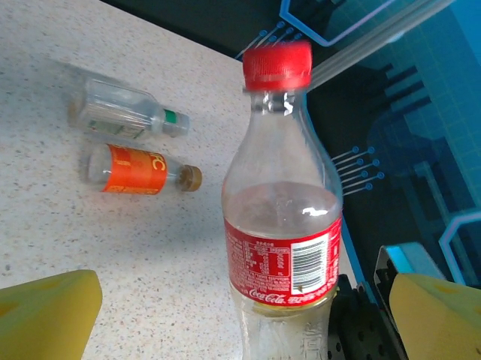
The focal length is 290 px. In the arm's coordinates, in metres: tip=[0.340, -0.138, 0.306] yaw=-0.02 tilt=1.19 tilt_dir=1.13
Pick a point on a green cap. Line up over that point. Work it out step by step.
Green cap: pixel (171, 117)
Going straight down, the gripper lands at: (27, 328)
Gap right in the image ≈ 0.080 m
Gap up in the image ≈ 0.281 m
Image right, in the arm's axes = (cos(yaw), sin(yaw)) = (cos(-0.02), sin(-0.02)) = (1.000, -0.020)
Image up, in the arm's axes = (-sin(yaw), cos(yaw)) = (0.020, 1.000)
Move = gap right × image right + gap up × image up = 0.080 × (1.000, -0.020) + 0.281 × (0.020, 1.000) = (0.086, 0.279) m
Target = tip + move = (0.340, -0.138) + (0.086, 0.279) = (0.426, 0.141) m
Length of the move = √(0.086² + 0.279²) = 0.292 m
Already lined up (within 0.02 m)? 0.292 ≥ 0.02, so no
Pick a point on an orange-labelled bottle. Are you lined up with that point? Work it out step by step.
Orange-labelled bottle: pixel (135, 166)
Going straight down, the gripper lands at: (27, 328)
Gap right in the image ≈ 0.044 m
Gap up in the image ≈ 0.174 m
Image right, in the arm's axes = (cos(yaw), sin(yaw)) = (cos(-0.02), sin(-0.02)) = (1.000, -0.020)
Image up, in the arm's axes = (-sin(yaw), cos(yaw)) = (0.020, 1.000)
Move = gap right × image right + gap up × image up = 0.044 × (1.000, -0.020) + 0.174 × (0.020, 1.000) = (0.047, 0.173) m
Target = tip + move = (0.340, -0.138) + (0.047, 0.173) = (0.387, 0.035) m
Length of the move = √(0.047² + 0.173²) = 0.179 m
Lined up (within 0.02 m)? 0.179 ≥ 0.02, so no
